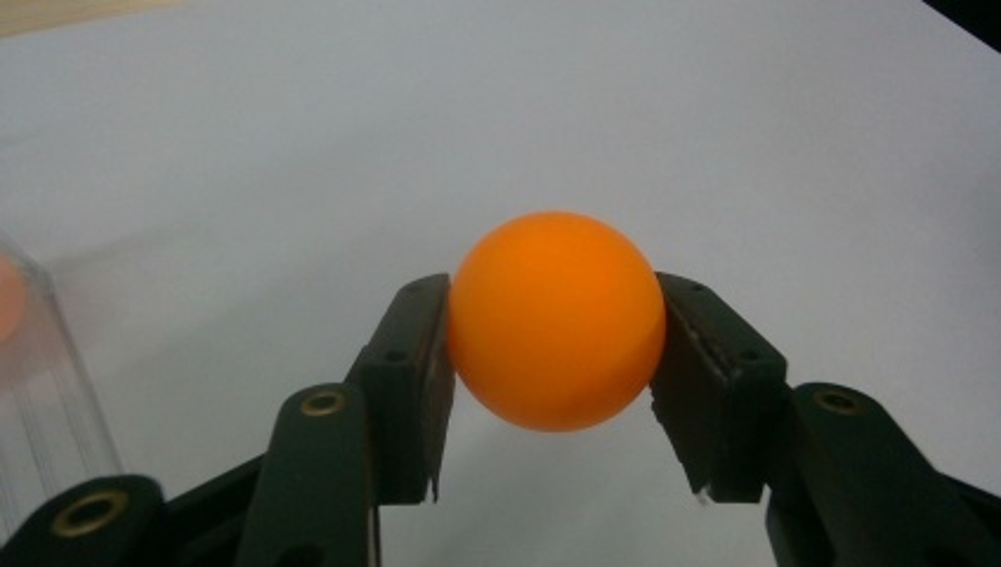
**To pick up the orange ball seen at [558, 315], how wide is it across in centimeters? Answer in JSON.**
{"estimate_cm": 3.4}

**What's the camera depth reading for the orange ball seen at [558, 315] in centimeters? Answer in JSON.**
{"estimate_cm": 6.9}

